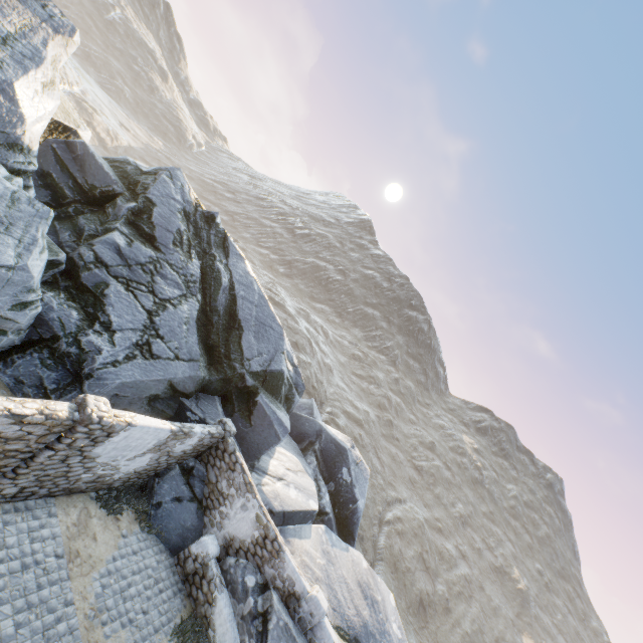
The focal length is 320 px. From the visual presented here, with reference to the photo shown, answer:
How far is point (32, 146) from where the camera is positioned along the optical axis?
36.7ft

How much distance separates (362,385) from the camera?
60.1 m

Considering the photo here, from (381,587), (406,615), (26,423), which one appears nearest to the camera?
(26,423)

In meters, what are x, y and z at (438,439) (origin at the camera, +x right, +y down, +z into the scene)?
(25.76, 25.98, 70.75)

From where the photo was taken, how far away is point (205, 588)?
10031 millimetres

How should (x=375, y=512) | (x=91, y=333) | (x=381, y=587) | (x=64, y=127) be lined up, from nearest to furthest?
1. (x=91, y=333)
2. (x=64, y=127)
3. (x=381, y=587)
4. (x=375, y=512)

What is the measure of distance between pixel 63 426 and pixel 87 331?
4.65m

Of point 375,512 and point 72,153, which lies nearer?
point 72,153

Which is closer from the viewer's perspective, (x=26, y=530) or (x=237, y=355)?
(x=26, y=530)

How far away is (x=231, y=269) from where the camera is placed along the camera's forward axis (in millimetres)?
16328

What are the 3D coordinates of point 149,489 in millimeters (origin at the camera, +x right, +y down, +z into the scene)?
(-5866, 5729, 10945)

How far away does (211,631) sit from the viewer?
9578 millimetres

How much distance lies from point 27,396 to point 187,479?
558 cm

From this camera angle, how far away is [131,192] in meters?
15.0

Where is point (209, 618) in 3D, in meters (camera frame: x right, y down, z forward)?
(-3.39, 8.97, 9.72)

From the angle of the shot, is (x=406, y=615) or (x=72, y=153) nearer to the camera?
(x=72, y=153)

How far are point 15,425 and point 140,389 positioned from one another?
5123 mm

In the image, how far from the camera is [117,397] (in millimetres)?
10234

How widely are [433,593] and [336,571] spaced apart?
28.5m

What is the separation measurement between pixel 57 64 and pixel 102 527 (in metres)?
16.7

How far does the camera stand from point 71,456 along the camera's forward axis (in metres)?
7.40

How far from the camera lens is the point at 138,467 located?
992 cm

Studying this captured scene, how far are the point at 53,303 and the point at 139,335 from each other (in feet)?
8.19
